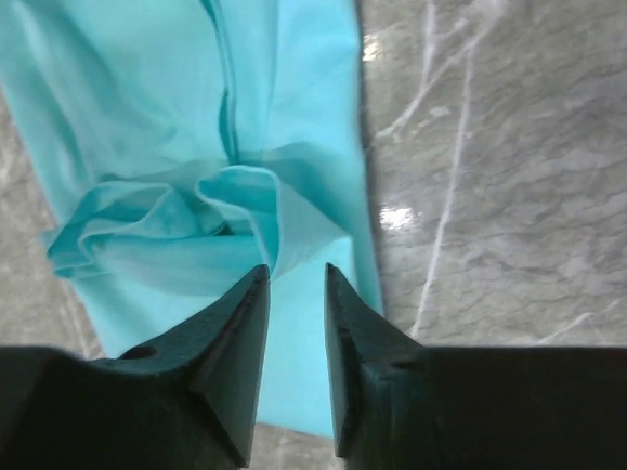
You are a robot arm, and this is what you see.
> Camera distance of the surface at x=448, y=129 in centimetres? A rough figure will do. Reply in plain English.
The surface at x=448, y=129 is at a depth of 21 centimeters.
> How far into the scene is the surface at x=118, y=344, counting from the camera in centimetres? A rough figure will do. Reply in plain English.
The image puts the surface at x=118, y=344 at a depth of 34 centimeters.
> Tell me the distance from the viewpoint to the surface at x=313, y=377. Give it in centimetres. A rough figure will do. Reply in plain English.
The surface at x=313, y=377 appears at a camera distance of 28 centimeters.
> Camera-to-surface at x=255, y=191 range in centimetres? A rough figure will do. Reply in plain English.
The camera sees the surface at x=255, y=191 at a depth of 24 centimeters.
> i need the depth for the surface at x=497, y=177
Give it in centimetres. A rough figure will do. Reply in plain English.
Along the camera's viewing axis, the surface at x=497, y=177 is 21 centimeters out.
